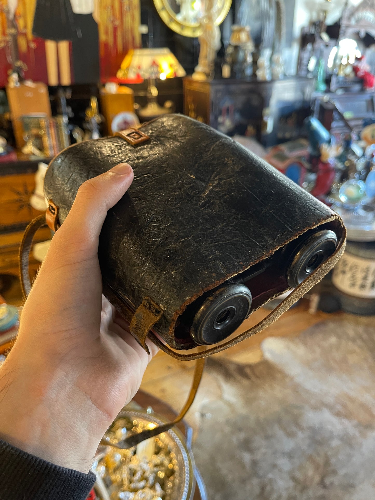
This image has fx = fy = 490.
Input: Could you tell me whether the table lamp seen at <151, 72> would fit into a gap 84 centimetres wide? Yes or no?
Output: yes
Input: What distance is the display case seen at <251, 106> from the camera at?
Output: Roughly 322.2 centimetres from the viewpoint.
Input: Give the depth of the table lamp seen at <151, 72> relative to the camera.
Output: Its depth is about 282.6 centimetres.
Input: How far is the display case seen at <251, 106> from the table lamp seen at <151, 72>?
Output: Looks like 75.2 centimetres.
